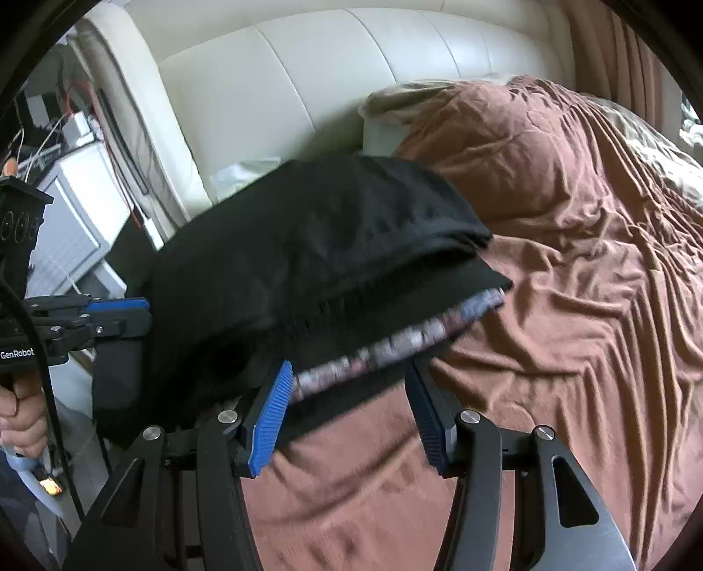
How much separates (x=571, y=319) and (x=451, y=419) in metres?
0.289

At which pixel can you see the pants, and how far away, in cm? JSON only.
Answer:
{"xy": [308, 246], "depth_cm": 17.3}

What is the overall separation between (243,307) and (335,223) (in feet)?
0.274

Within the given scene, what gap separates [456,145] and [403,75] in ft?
0.884

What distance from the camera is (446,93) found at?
0.329 metres

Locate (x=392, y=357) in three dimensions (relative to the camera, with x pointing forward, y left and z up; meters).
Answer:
(0.165, -0.028, -0.038)

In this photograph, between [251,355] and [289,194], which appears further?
[289,194]

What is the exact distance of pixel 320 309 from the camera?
163 mm

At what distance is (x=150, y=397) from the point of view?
147 millimetres

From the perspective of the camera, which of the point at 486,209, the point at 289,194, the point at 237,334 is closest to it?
the point at 237,334

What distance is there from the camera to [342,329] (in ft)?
0.547

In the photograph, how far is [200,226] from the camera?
24.1 centimetres

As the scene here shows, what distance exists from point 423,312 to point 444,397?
0.092 meters

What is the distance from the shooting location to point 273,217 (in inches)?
7.92

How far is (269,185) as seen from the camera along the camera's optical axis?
0.811 feet

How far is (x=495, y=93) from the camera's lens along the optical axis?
0.311m

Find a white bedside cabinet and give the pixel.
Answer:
(75, 233)

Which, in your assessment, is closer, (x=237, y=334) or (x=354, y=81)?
(x=237, y=334)

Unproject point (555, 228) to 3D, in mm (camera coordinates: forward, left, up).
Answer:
(295, -299, 98)
